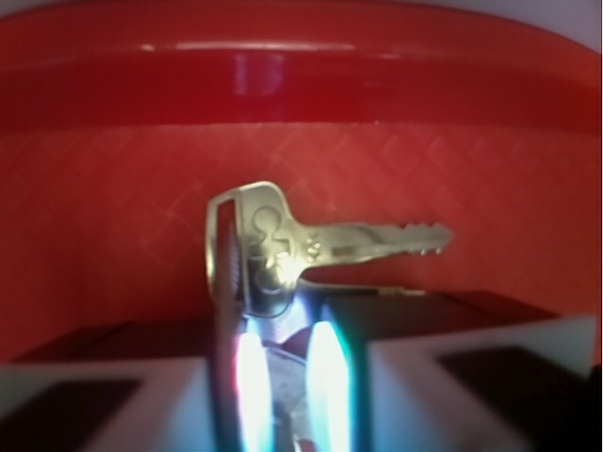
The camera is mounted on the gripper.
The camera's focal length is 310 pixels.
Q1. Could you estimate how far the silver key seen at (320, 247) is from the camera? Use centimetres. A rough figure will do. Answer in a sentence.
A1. The silver key seen at (320, 247) lies at roughly 7 cm from the camera.

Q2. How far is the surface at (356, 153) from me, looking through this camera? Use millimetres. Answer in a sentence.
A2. The surface at (356, 153) is at a depth of 69 mm.

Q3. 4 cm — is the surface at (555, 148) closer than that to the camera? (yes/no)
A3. no

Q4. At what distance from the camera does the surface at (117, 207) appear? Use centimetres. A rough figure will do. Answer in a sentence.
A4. The z-distance from the camera to the surface at (117, 207) is 6 cm.

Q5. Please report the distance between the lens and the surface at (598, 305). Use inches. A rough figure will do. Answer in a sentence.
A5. The surface at (598, 305) is at a depth of 3 in.

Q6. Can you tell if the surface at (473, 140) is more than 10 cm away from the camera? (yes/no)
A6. no

